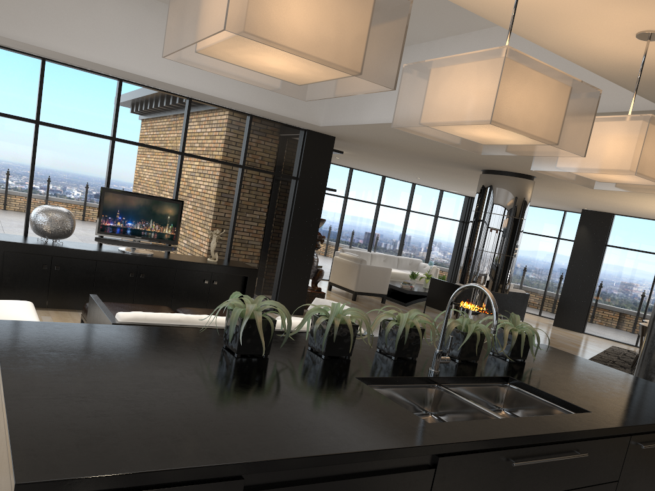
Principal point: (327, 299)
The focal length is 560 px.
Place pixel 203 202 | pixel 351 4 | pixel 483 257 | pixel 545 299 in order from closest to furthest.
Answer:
pixel 351 4
pixel 203 202
pixel 483 257
pixel 545 299

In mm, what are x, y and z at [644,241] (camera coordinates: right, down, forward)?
(6798, -1250, 12111)

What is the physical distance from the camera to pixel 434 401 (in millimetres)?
2369

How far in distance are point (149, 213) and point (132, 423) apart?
5867 millimetres

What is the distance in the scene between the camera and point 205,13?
1.49 m

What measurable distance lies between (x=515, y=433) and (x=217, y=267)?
5.72m

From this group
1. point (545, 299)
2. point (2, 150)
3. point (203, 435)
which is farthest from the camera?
point (545, 299)

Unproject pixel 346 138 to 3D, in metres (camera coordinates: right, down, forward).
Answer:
(0.28, -2.37, 8.30)

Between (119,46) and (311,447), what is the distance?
6.04 metres

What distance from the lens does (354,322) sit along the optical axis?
2.41 meters

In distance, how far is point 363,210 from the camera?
545 inches

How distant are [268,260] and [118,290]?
2383 millimetres

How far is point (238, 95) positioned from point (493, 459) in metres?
6.16

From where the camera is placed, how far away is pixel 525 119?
197 centimetres

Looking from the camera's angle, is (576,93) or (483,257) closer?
(576,93)

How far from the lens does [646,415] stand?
7.76 feet

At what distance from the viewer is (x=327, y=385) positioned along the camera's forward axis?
1970 millimetres

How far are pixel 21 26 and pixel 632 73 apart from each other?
554 cm

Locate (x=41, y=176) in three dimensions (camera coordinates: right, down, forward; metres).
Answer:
(-3.34, -1.43, 6.58)

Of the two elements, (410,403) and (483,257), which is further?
(483,257)

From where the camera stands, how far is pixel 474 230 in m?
8.99

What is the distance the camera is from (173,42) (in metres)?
1.72

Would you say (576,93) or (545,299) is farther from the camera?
(545,299)
